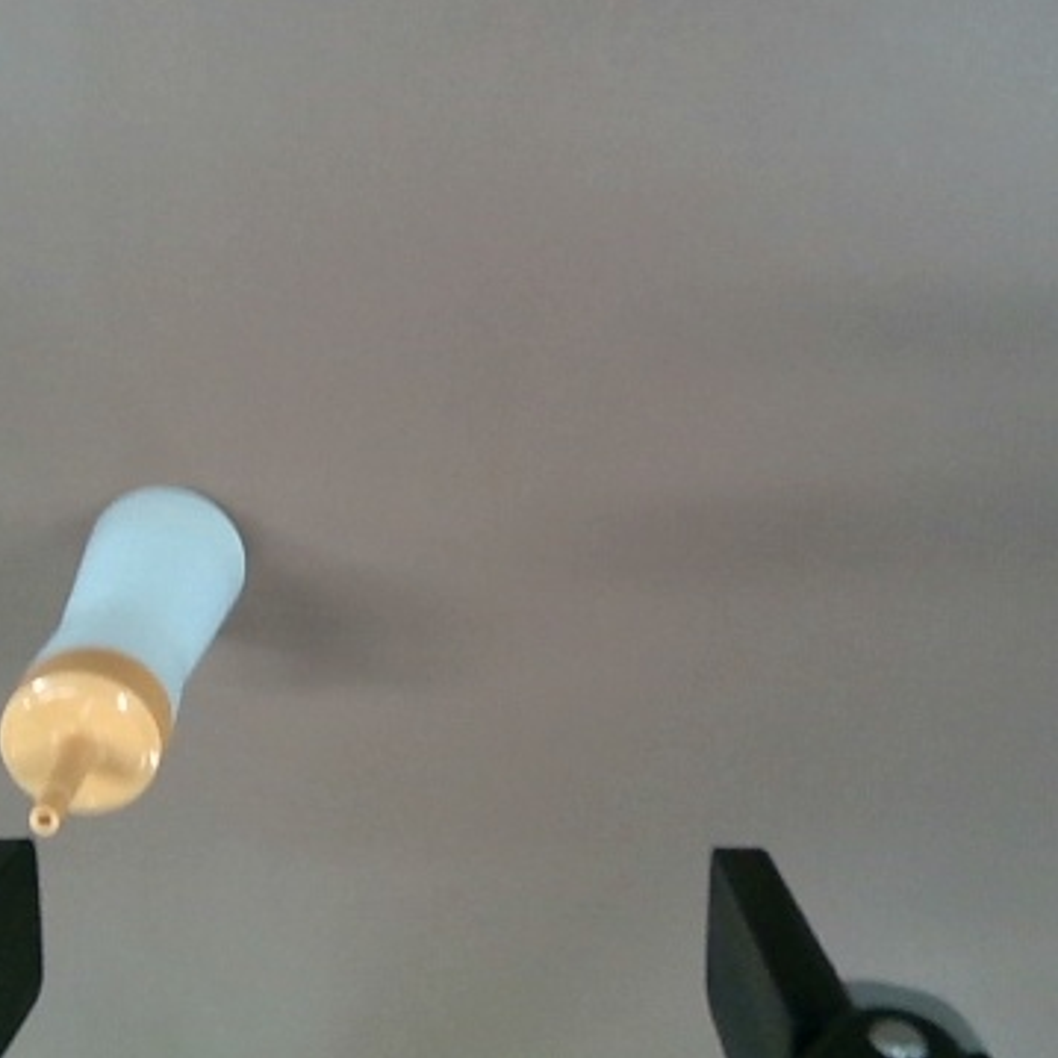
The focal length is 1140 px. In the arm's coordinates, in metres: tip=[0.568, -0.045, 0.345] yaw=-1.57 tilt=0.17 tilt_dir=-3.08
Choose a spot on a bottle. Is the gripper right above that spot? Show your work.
Bottle: pixel (86, 723)
Where the gripper would land: (416, 366)
Gap right in the image ~ -0.106 m
Gap up in the image ~ -0.082 m
Image right, in the arm's axes = (cos(yaw), sin(yaw)) = (cos(-1.57), sin(-1.57)) = (0.001, -1.000)
Image up, in the arm's axes = (-sin(yaw), cos(yaw)) = (1.000, 0.001)
Move = gap right * image right + gap up * image up = -0.106 * (0.001, -1.000) + (-0.082) * (1.000, 0.001) = (-0.082, 0.106) m
Target = tip + move = (0.568, -0.045) + (-0.082, 0.106) = (0.486, 0.061) m
Length of the move = sqrt((-0.082)**2 + 0.106**2) = 0.134 m
Lined up (within 0.02 m)? 0.134 >= 0.02, so no
